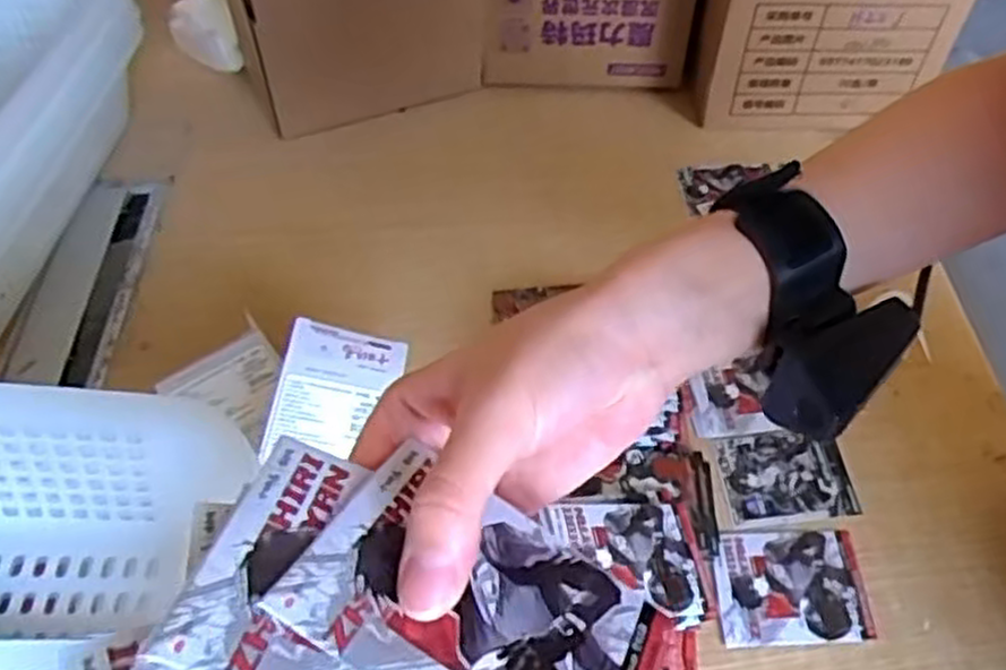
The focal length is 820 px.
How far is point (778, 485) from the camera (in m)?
0.61
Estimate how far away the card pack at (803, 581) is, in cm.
56.2
